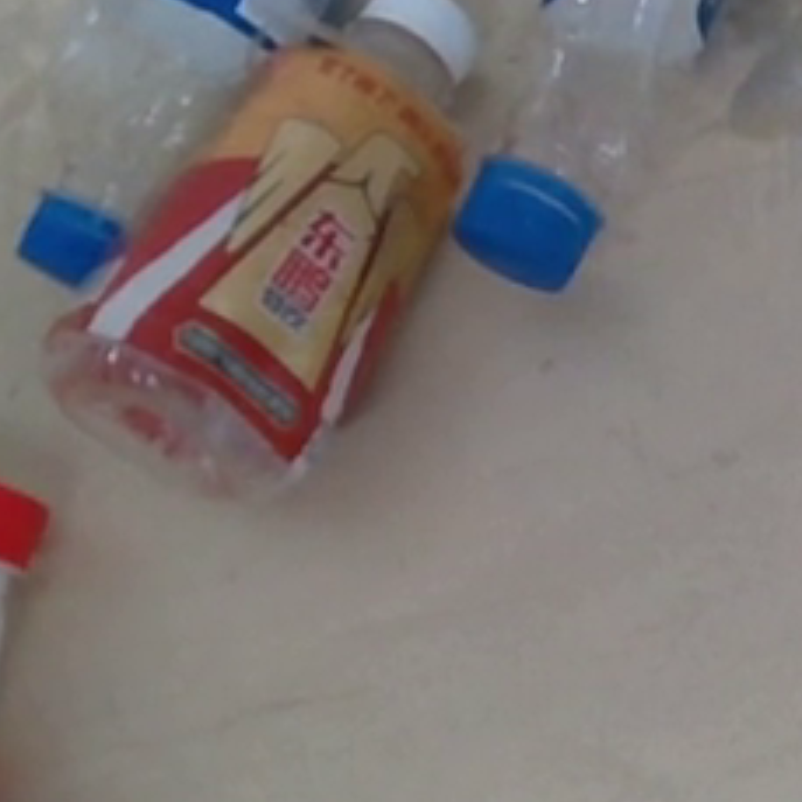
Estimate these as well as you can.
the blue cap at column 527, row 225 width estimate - 1.1 inches
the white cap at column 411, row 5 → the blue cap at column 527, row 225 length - 3.0 inches
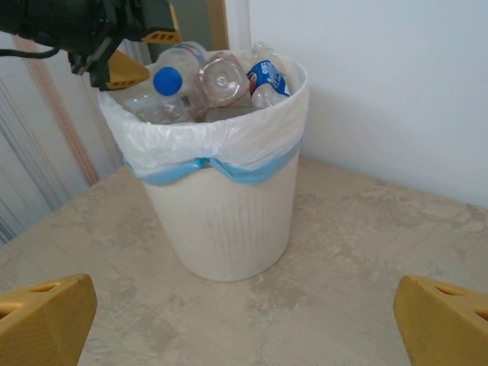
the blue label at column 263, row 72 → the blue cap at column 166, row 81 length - 5.1 inches
